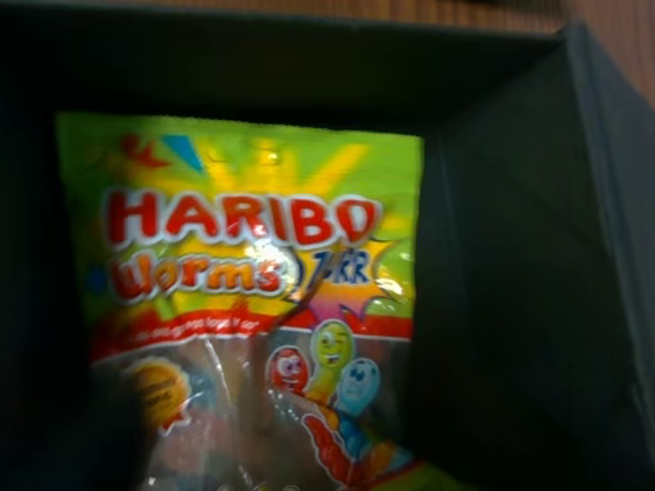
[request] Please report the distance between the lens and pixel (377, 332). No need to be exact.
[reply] I'd say 0.18 m.
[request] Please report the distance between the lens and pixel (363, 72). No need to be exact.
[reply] I'd say 0.16 m.
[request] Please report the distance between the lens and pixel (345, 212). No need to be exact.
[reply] I'd say 0.18 m.
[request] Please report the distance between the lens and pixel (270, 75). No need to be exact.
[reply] I'd say 0.15 m.
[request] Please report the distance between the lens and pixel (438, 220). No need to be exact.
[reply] I'd say 0.22 m.
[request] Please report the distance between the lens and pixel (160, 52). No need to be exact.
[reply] I'd say 0.13 m.
